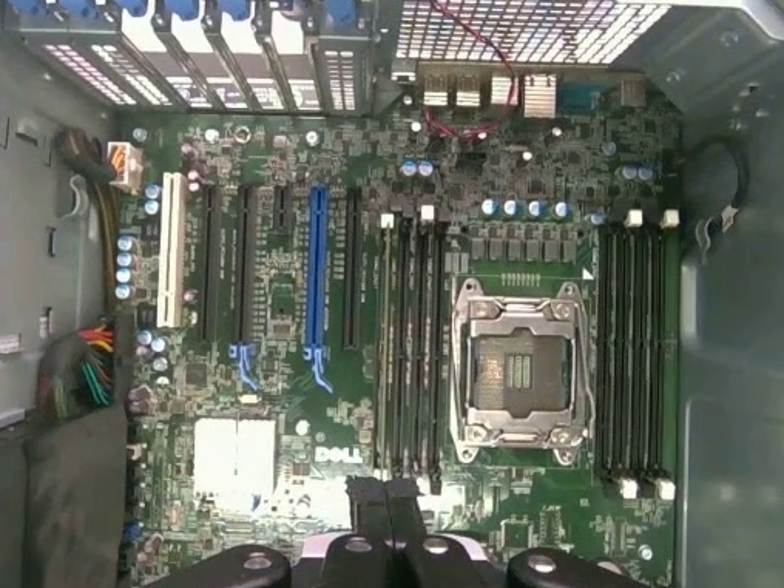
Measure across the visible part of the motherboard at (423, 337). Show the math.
Actual span ≈ 30.5 cm
Edges: (137, 339), (677, 337)
Apparent span = √((677 - 137)² + (339 - 337)²) = 540 px
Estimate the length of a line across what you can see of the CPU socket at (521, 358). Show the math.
Actual span ≈ 8.2 cm
Edges: (520, 446), (523, 297)
Apparent span = √((523 - 520)² + (446 - 297)²) = 149 px
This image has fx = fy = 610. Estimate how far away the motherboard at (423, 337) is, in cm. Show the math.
Distance from the camera = focal length × actual span / apparent span = 610 × 30.5 / 540 = 34.5 cm
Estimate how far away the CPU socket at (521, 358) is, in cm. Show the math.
Distance from the camera = focal length × actual span / apparent span = 610 × 8.2 / 149 = 33.6 cm
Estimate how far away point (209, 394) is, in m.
0.34
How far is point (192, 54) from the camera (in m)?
0.27
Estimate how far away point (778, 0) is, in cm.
21.2
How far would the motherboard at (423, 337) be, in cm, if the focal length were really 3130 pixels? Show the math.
Distance from the camera = focal length × actual span / apparent span = 3130 × 30.5 / 540 = 176.8 cm
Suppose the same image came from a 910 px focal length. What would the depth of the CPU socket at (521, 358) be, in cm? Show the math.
Distance from the camera = focal length × actual span / apparent span = 910 × 8.2 / 149 = 50.1 cm
